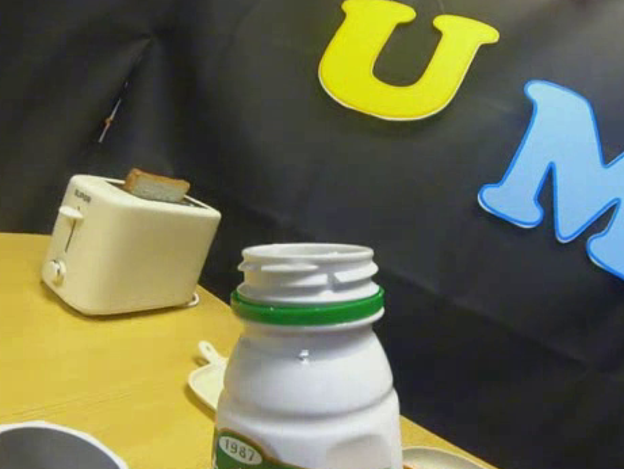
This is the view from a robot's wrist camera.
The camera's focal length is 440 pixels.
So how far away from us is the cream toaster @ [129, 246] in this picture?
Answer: 531 millimetres
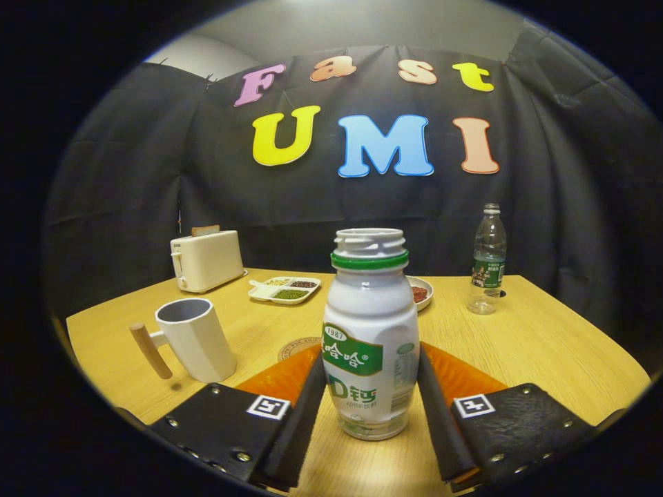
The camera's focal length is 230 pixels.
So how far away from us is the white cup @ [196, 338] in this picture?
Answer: 191 millimetres
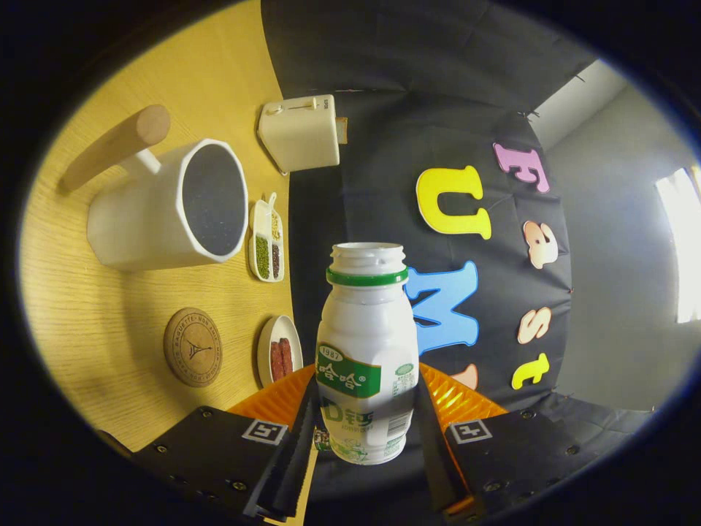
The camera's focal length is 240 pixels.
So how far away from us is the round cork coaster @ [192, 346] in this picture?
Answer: 188 millimetres
